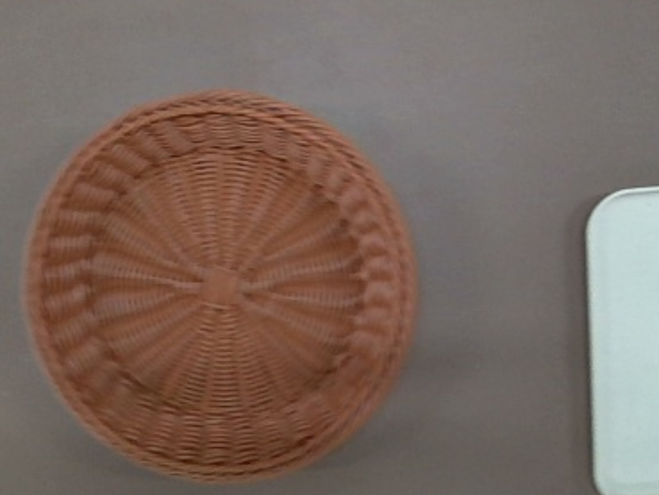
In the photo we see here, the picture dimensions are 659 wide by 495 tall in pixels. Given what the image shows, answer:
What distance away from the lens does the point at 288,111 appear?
1.655 ft

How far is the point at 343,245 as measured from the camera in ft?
1.814

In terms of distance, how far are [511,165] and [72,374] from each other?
38.5 centimetres

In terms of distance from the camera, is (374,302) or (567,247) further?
(567,247)

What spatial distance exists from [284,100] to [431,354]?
0.781 ft

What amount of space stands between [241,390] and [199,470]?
0.241 ft

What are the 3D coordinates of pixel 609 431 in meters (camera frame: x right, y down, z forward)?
(0.234, 0.155, 0.582)

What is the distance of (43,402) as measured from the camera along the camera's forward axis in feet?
1.856

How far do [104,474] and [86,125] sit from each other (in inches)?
11.50

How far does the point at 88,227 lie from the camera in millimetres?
538

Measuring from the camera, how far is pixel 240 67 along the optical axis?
0.558 meters

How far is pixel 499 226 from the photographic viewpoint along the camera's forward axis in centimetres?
57.2

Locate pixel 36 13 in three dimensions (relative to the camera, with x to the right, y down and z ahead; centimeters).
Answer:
(-23.3, -18.5, 55.0)

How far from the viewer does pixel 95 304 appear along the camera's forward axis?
550 millimetres

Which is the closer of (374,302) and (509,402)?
(374,302)

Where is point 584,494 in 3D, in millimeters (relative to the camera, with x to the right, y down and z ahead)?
(217, 210, 586)

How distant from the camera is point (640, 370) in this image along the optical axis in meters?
0.580

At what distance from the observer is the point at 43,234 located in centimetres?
50.5

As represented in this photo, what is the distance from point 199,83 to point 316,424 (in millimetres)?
285

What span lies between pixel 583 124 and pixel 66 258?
421 mm
